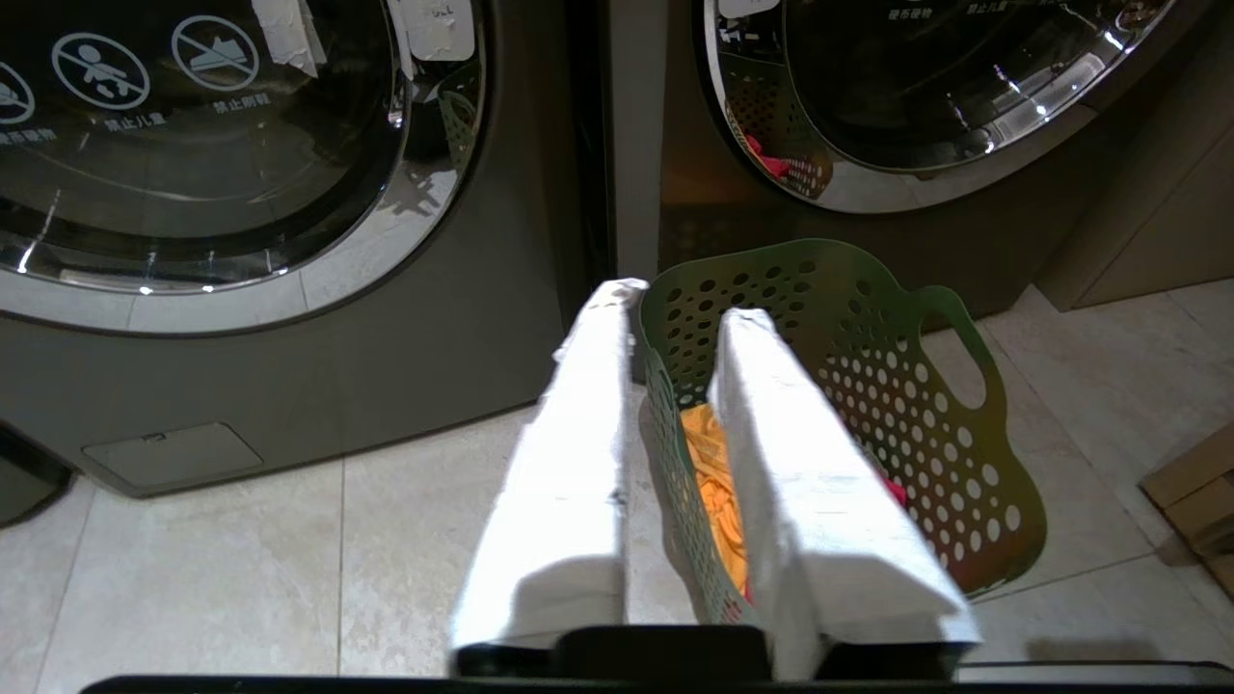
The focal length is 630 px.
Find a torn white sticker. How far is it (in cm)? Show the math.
Position in the image: (443, 37)
Opposite edges: (405, 30), (473, 30)
Apparent size = 473 - 405 = 68 px
Real size: about 5.1 cm
Depth = focal length * real size / apparent size = 630 * 5.1 / 68 = 47.2 cm
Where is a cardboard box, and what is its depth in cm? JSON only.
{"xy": [1189, 488], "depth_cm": 76.8}
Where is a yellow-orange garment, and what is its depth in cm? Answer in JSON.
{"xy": [705, 435], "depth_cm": 72.6}
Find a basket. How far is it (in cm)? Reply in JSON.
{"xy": [845, 314], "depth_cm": 72.7}
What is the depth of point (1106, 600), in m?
0.740
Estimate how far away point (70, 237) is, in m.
0.516
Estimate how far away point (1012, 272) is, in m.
0.899
